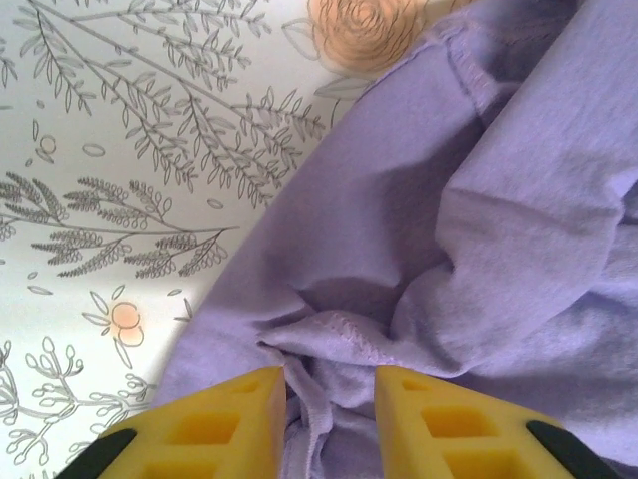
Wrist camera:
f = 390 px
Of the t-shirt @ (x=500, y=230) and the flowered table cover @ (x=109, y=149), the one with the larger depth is the flowered table cover.
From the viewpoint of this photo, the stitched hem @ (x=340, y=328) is 0.128 m away.
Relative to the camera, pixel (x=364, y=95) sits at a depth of 0.121 m.
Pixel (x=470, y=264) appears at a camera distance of 0.115 m.
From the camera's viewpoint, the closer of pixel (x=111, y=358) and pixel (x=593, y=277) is pixel (x=593, y=277).
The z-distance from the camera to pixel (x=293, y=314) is 0.137 m.
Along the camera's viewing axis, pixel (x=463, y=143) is 0.127 m out.
